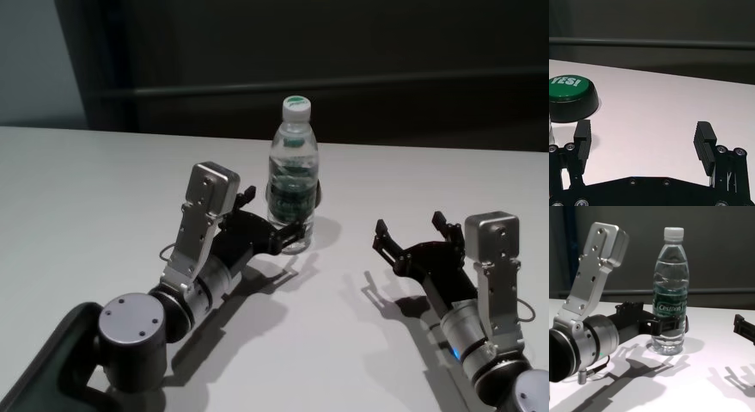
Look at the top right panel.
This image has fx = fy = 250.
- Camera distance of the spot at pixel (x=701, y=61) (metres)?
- About 0.925 m
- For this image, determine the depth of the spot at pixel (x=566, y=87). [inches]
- About 13.0 in
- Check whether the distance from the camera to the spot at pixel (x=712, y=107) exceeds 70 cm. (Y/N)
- N
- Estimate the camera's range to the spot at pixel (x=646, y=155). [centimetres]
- About 28.0 cm
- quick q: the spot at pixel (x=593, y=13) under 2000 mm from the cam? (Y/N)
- Y
